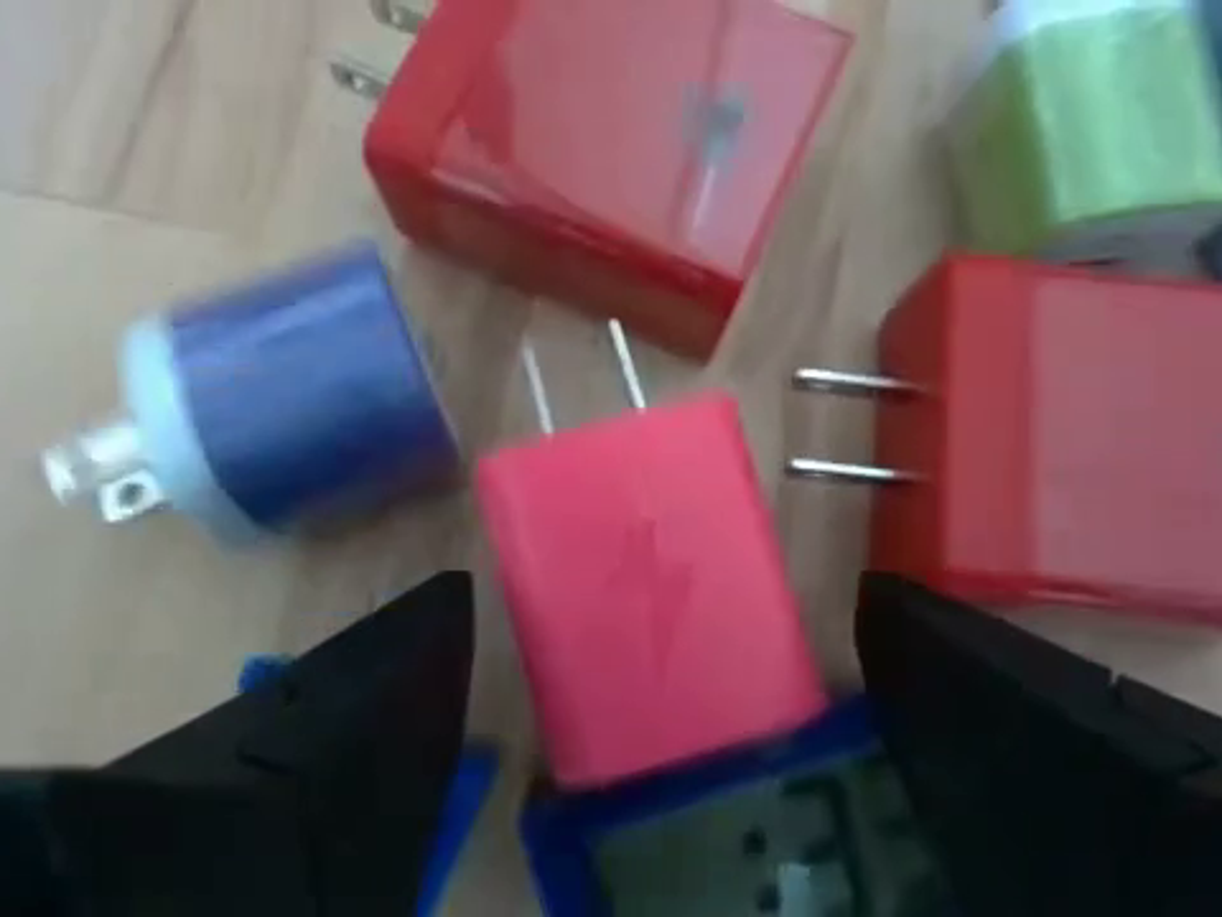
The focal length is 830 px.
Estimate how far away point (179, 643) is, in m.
0.119
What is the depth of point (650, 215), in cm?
10.1
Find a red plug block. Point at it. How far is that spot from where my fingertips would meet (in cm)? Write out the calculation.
Where the fingertips would meet: at (664, 604), depth: about 10.9 cm
Red plug block: at (589, 136), depth: about 10.3 cm
Ahead = object depth - fingertip depth = 10.3 - 10.9 = -0.6 cm
Right of the fingertips: about -1.0 cm
Down from the fingertips: about -5.9 cm
Total distance = sqrt(ahead^2 + right^2 + down^2) = sqrt((-0.6)^2 + (-1.0)^2 + (-5.9)^2) = 6.0 cm
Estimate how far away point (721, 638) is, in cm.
8.3
